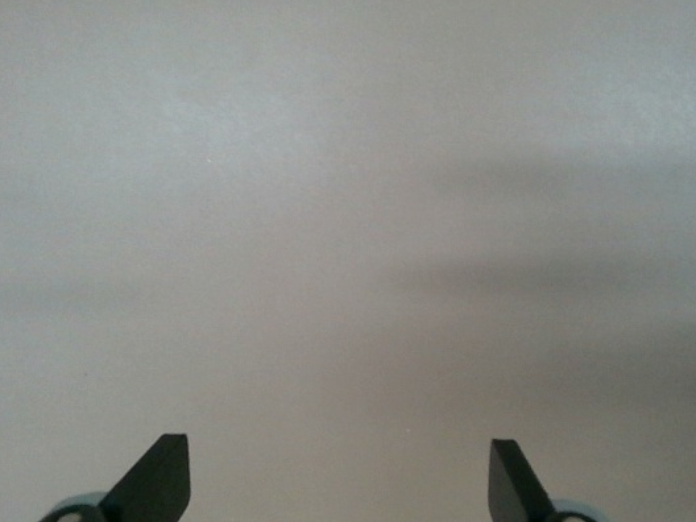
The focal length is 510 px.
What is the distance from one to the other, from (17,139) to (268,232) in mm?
255

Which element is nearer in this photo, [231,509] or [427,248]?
[427,248]

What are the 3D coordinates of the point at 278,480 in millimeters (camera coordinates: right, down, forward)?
(-76, 241, 557)

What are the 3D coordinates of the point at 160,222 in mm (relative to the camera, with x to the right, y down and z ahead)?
(-184, -38, 512)

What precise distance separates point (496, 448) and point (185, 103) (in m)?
0.448

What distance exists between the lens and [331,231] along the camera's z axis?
50.2cm

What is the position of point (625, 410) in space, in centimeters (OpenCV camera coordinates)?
(29.2, 15.8, 51.7)

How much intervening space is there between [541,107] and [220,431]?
46.2 cm

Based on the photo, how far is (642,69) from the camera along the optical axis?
45.6 centimetres

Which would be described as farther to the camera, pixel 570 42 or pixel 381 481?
pixel 381 481

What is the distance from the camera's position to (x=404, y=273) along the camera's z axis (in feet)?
1.659

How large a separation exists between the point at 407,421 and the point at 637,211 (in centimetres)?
31.1

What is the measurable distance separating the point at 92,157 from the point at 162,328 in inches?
7.11

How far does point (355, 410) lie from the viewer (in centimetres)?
53.6

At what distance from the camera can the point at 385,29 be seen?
0.465 meters

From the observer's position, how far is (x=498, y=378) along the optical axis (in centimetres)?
52.0

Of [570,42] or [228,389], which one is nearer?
[570,42]

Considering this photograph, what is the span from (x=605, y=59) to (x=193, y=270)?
43.9 cm

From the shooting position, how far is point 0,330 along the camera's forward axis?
544 millimetres

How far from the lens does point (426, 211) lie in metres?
0.493

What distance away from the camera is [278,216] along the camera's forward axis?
503 mm
